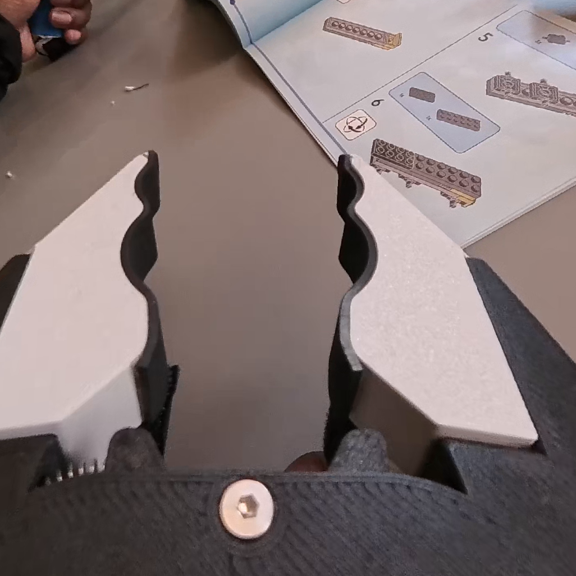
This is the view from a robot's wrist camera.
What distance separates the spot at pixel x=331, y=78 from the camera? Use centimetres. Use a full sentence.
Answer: From the viewpoint of this photo, the spot at pixel x=331, y=78 is 23cm away.
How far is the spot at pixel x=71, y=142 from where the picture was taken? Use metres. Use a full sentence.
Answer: Measured from the camera, the spot at pixel x=71, y=142 is 0.29m away.
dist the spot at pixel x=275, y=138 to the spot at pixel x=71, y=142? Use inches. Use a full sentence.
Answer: From the spot at pixel x=275, y=138 to the spot at pixel x=71, y=142 it is 6in.
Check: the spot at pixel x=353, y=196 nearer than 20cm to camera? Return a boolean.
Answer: true
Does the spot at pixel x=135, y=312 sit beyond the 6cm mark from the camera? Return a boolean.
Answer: true
